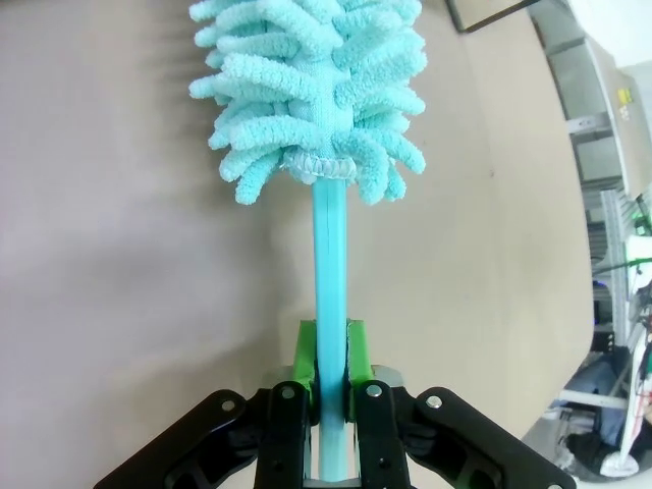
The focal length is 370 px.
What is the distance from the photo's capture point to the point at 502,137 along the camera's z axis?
11.16 inches

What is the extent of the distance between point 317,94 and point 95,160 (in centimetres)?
10.0

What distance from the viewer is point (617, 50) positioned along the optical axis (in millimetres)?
973

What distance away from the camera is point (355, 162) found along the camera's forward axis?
0.10 meters

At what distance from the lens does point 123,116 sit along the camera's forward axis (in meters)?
0.14

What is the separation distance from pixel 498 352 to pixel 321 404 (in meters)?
0.20

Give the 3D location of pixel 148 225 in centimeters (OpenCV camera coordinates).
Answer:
(-7.8, -1.5, 14.2)

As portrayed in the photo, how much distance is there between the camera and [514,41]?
0.33 meters

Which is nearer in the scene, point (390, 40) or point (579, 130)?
point (390, 40)

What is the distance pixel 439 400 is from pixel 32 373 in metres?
0.15

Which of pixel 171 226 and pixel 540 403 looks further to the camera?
pixel 540 403

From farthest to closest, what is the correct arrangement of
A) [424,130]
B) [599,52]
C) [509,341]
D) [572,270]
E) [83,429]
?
1. [599,52]
2. [572,270]
3. [509,341]
4. [424,130]
5. [83,429]

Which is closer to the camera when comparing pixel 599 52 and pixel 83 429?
pixel 83 429

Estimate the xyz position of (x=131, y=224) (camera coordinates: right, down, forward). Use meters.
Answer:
(-0.084, -0.015, 0.138)

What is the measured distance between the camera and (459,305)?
241mm

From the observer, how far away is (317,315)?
11.9 centimetres

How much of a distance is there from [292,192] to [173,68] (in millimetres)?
86

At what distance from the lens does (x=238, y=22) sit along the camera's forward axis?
0.10m

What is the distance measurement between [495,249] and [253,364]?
20.1cm

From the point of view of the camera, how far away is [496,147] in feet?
0.91

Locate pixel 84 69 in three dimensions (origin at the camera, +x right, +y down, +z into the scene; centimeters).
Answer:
(-11.3, -8.7, 12.4)

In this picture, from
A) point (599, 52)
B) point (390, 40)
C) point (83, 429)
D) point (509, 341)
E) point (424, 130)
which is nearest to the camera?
point (390, 40)

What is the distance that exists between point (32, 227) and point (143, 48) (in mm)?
97
